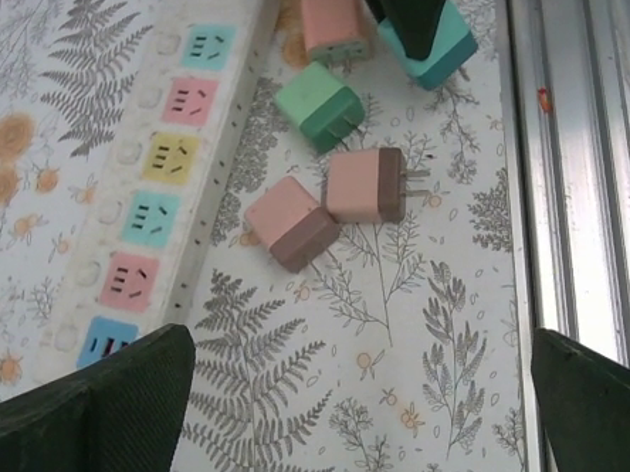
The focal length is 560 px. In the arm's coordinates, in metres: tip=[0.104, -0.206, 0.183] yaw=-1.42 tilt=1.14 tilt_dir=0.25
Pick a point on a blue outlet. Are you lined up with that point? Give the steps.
Blue outlet: at (153, 210)
Spot straight below the gripper: (429, 379)
Error right in the image ≈ -0.166 m
Error up in the image ≈ 0.105 m
Image right, in the arm's axes = (cos(yaw), sin(yaw)) = (cos(-1.42), sin(-1.42)) = (0.150, -0.989)
Image up, in the arm's axes = (-sin(yaw), cos(yaw)) = (0.989, 0.150)
Move = error right × image right + error up × image up = -0.166 × (0.150, -0.989) + 0.105 × (0.989, 0.150) = (0.079, 0.180) m
Goal = tip + move = (0.104, -0.206) + (0.079, 0.180) = (0.183, -0.026) m
Distance to move = √(0.079² + 0.180²) = 0.197 m
Lined up (within 0.02 m)? 0.197 ≥ 0.02, so no
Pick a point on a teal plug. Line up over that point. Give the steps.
Teal plug: at (318, 104)
Spot straight below the gripper: (429, 379)
Error right in the image ≈ -0.061 m
Error up in the image ≈ 0.170 m
Image right, in the arm's axes = (cos(yaw), sin(yaw)) = (cos(-1.42), sin(-1.42)) = (0.150, -0.989)
Image up, in the arm's axes = (-sin(yaw), cos(yaw)) = (0.989, 0.150)
Move = error right × image right + error up × image up = -0.061 × (0.150, -0.989) + 0.170 × (0.989, 0.150) = (0.159, 0.086) m
Goal = tip + move = (0.104, -0.206) + (0.159, 0.086) = (0.263, -0.120) m
Distance to move = √(0.159² + 0.086²) = 0.181 m
Lined up before moving (within 0.02 m)? 0.181 ≥ 0.02, so no
